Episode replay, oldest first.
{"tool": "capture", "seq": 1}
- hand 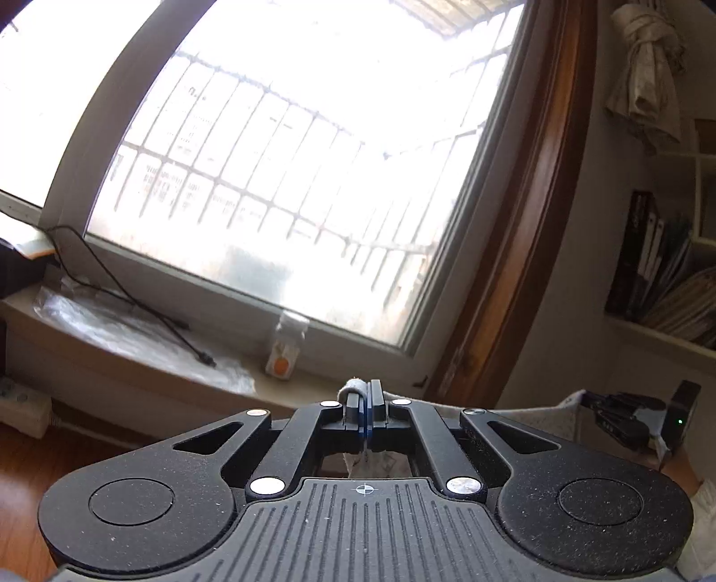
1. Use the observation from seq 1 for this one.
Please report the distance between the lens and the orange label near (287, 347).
44.1 centimetres
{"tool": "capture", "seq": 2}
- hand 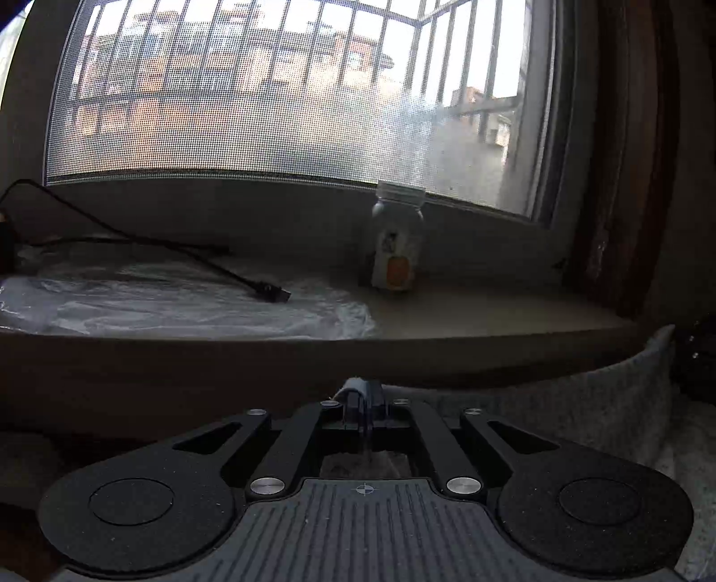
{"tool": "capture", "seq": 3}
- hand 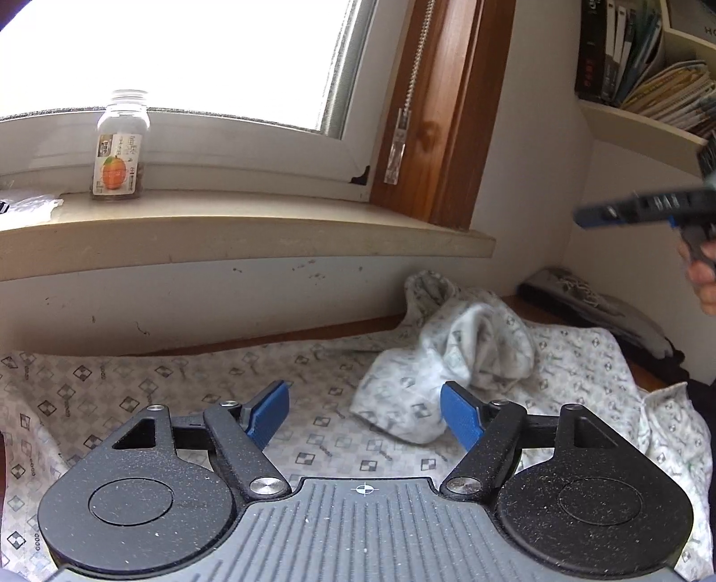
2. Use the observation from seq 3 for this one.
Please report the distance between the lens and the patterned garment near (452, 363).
23.7 centimetres
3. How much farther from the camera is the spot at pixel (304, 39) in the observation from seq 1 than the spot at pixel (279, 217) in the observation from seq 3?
20.3 centimetres
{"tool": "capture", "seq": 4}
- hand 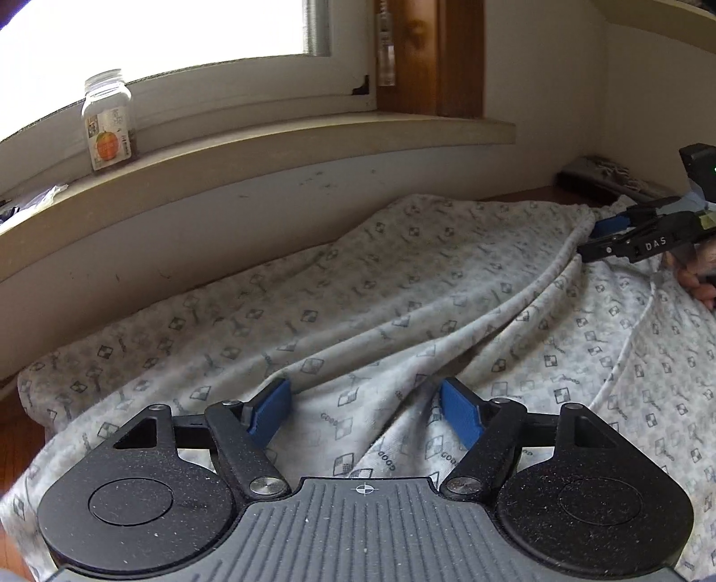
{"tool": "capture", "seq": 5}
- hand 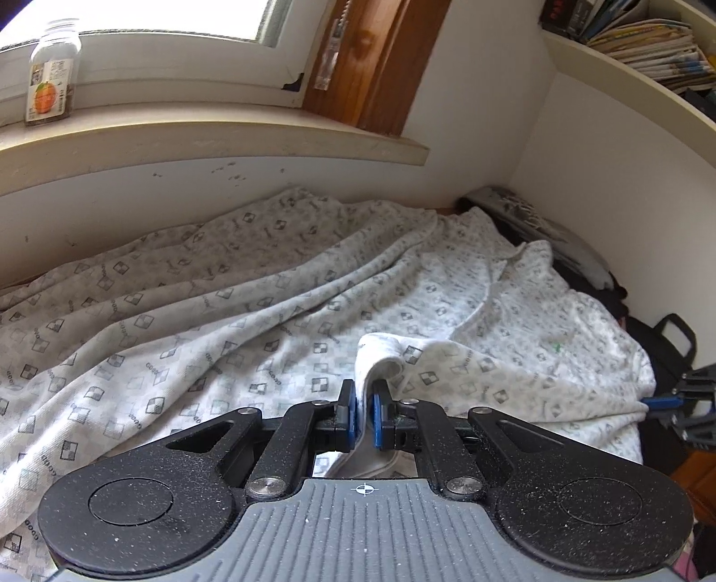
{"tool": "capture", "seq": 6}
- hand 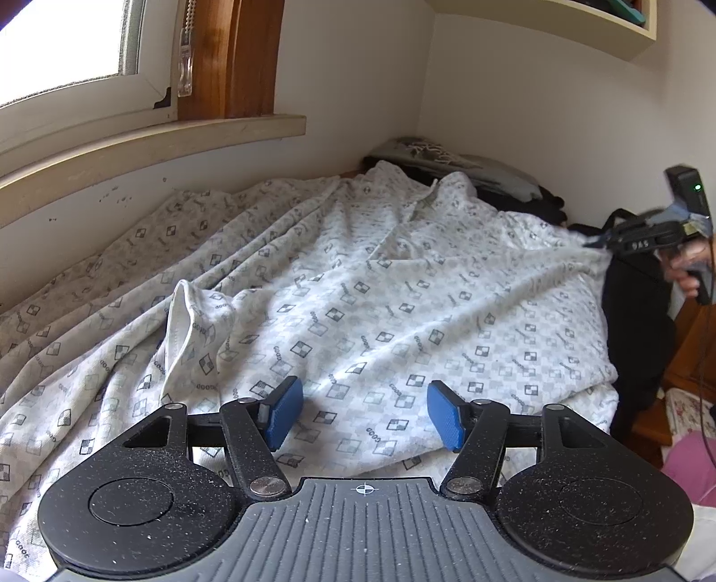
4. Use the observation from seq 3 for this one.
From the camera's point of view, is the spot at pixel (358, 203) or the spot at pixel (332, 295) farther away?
The spot at pixel (358, 203)
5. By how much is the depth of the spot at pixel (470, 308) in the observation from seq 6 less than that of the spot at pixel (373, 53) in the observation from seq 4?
10.0 centimetres
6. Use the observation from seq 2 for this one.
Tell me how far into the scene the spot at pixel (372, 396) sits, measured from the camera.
11.5 centimetres
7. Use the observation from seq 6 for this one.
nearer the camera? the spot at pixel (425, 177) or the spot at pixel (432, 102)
The spot at pixel (425, 177)
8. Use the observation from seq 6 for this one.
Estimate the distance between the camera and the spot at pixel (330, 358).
18.4 centimetres
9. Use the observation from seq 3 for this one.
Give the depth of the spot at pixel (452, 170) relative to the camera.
34.8 centimetres
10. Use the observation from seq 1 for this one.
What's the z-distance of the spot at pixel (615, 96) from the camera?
54.0 centimetres
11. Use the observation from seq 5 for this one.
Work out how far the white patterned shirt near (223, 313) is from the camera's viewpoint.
19.0 centimetres
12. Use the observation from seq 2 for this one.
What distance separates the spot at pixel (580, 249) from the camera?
38.6 centimetres
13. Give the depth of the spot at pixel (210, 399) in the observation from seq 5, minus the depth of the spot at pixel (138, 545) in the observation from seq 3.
11.5 centimetres
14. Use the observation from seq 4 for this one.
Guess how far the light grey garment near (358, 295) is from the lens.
23.2 centimetres
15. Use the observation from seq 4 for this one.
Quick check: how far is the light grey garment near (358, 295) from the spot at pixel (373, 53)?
32.0 centimetres
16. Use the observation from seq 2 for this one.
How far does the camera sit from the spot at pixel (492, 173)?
37.0 centimetres
